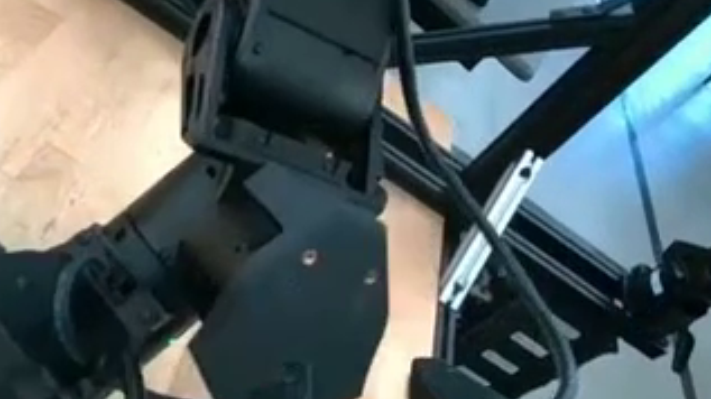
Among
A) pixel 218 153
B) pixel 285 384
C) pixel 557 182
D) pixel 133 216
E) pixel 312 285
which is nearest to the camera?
pixel 285 384

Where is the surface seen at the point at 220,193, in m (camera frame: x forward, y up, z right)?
(0.255, 0.002, -0.048)

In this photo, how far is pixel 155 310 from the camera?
265 mm

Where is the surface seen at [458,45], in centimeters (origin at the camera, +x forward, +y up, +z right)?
(60.5, 12.2, 8.1)

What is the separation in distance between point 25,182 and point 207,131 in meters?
0.25

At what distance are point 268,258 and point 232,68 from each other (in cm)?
7.6

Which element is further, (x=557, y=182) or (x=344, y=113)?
(x=557, y=182)

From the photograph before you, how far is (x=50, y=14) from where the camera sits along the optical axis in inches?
21.62

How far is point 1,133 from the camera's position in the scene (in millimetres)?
448

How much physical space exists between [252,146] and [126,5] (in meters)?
0.42

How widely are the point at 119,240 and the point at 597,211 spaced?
3.03 meters

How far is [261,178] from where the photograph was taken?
0.24m

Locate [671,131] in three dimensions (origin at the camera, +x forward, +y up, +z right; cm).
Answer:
(425.0, 37.0, 174.4)

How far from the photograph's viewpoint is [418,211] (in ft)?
2.25

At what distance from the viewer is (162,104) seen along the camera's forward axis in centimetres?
56.2

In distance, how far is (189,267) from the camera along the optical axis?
25.5cm

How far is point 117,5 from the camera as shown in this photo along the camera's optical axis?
1.988 feet

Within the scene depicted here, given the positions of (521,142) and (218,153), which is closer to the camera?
(218,153)

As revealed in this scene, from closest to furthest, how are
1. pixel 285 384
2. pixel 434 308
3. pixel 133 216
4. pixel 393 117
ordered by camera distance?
1. pixel 285 384
2. pixel 133 216
3. pixel 434 308
4. pixel 393 117

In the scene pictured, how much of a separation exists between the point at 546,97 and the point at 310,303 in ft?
1.50

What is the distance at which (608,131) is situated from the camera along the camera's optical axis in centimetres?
376.5

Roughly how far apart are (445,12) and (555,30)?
0.30 meters

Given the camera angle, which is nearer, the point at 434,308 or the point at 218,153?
the point at 218,153
